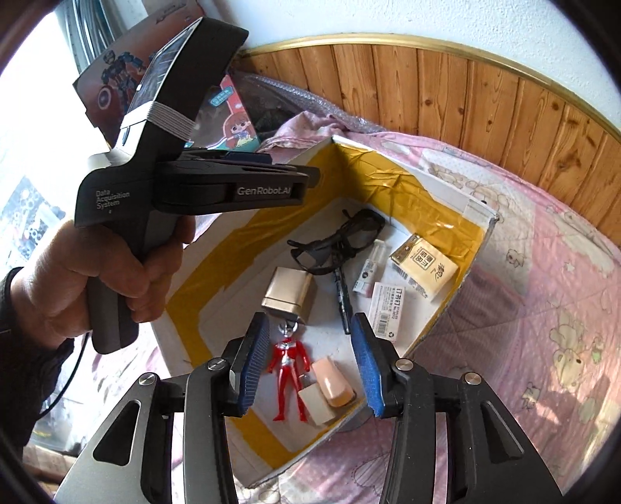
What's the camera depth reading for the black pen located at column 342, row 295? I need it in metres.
Roughly 0.279 meters
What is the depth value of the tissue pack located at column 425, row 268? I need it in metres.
Roughly 0.259 meters
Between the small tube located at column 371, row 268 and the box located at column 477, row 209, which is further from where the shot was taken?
The small tube
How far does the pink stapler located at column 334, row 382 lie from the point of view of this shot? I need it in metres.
Roughly 0.217 meters
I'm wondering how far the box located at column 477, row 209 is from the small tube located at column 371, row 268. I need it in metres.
Roughly 0.152 meters
